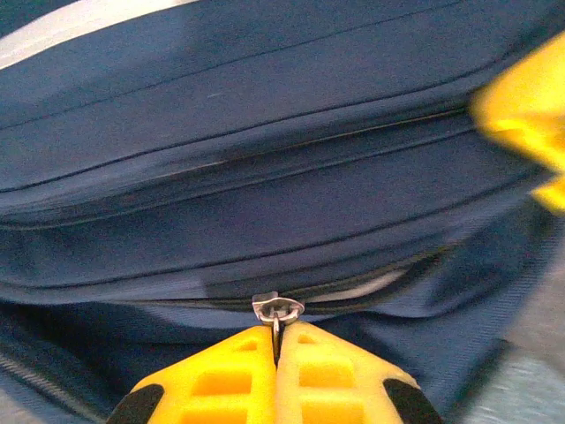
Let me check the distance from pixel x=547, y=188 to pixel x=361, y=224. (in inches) Straight-line distance, pixel x=547, y=188 to pixel x=361, y=224: 2 inches.
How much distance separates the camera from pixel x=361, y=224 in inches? Looking through the camera, pixel x=361, y=224 is about 4 inches away.
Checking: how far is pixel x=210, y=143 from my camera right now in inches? Pixel x=210, y=143 lies at roughly 4 inches from the camera.
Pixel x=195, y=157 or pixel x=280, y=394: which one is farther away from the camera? Between pixel x=280, y=394 and pixel x=195, y=157, the one that lies farther from the camera is pixel x=195, y=157.
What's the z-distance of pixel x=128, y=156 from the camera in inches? The camera sees pixel x=128, y=156 at a depth of 4 inches.
